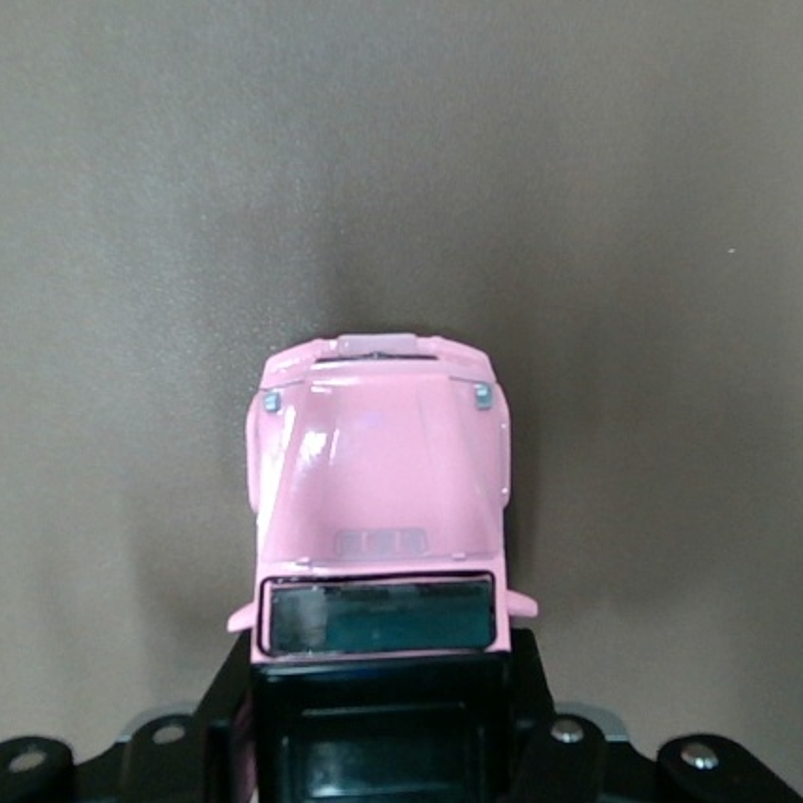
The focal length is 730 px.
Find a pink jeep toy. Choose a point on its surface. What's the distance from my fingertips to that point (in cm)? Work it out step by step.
Where the fingertips would meet: pixel (386, 665), depth ≈ 16.4 cm
Pink jeep toy: pixel (377, 432), depth ≈ 13.6 cm
Ahead = object depth - fingertip depth = 13.6 - 16.4 = -2.8 cm
Right of the fingertips ≈ 0.0 cm
Down from the fingertips ≈ -5.4 cm
Total distance = √(ahead² + right² + down²) = √((-2.8)² + 0.0² + (-5.4)²) = 6.1 cm
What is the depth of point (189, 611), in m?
0.166
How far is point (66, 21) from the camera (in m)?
0.151
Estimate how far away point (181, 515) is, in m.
0.164
